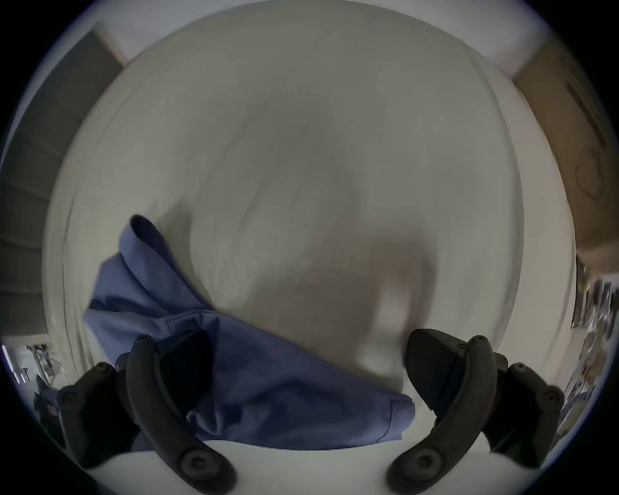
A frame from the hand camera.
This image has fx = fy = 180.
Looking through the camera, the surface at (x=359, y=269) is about 0.071 metres away.
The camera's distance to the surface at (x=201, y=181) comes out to 0.074 metres.
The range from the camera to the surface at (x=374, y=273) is 0.071 metres.
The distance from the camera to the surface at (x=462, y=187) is 0.073 metres.
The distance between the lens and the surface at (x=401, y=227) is 0.072 metres.
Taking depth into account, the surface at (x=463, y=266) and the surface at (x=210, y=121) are 0.155 metres apart.
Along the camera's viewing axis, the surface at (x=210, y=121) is 0.077 metres out.
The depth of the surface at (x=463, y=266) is 0.070 metres.
